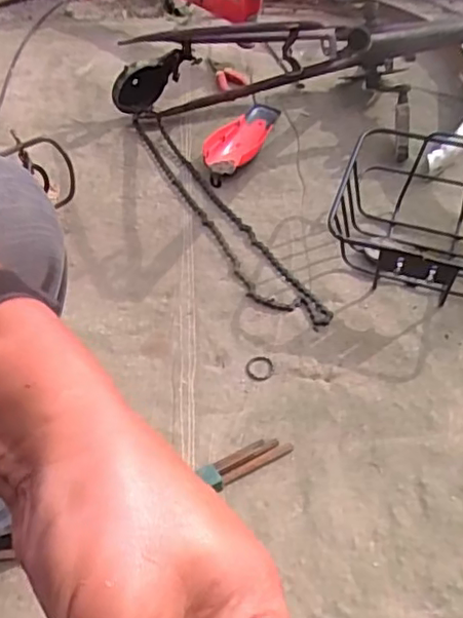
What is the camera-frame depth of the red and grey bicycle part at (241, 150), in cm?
106.7
